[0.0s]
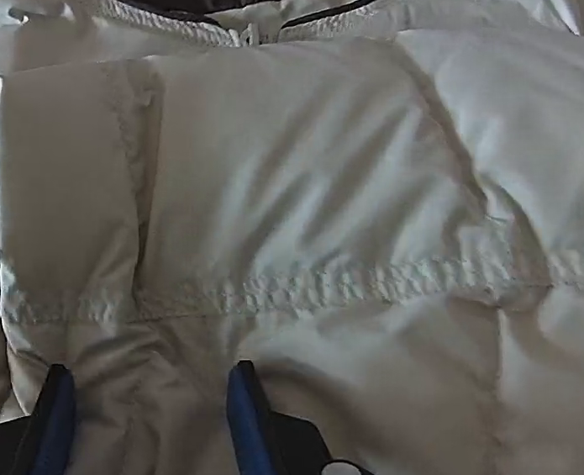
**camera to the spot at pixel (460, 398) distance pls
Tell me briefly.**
Its depth is about 11.1 centimetres.

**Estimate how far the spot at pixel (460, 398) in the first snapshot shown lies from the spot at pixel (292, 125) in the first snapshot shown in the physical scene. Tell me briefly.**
~7.9 centimetres

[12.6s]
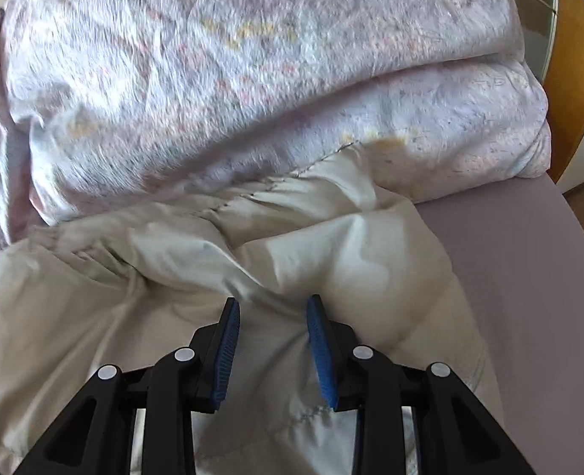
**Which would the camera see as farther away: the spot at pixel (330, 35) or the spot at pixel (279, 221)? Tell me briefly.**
The spot at pixel (279, 221) is farther.

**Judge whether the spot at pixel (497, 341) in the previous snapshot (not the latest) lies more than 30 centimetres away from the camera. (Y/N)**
N

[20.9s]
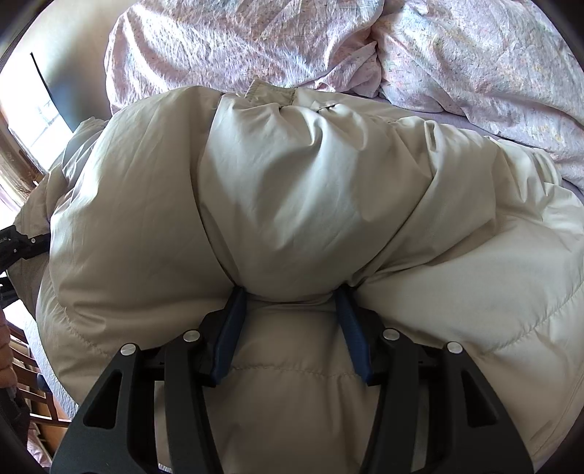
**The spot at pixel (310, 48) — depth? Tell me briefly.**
The camera is 21.5 centimetres from the spot at pixel (310, 48).

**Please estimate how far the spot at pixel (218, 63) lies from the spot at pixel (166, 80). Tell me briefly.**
Just about 10.5 centimetres.

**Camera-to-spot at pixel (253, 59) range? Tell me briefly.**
The depth is 23.6 centimetres.

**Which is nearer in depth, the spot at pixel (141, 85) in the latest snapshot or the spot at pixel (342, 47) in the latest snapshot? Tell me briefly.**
It's the spot at pixel (342, 47) in the latest snapshot.

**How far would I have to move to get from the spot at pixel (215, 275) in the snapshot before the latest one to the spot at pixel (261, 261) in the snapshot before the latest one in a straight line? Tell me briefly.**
Just about 2.5 centimetres.

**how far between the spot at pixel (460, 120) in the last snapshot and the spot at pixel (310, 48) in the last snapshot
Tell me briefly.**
Roughly 23.4 centimetres.

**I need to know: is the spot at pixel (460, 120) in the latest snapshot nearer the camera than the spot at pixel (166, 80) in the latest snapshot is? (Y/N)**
Y

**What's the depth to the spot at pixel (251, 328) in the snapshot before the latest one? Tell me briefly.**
It's about 11.8 centimetres away.

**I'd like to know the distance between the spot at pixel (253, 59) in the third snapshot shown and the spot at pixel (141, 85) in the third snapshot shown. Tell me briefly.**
Approximately 23.9 centimetres.

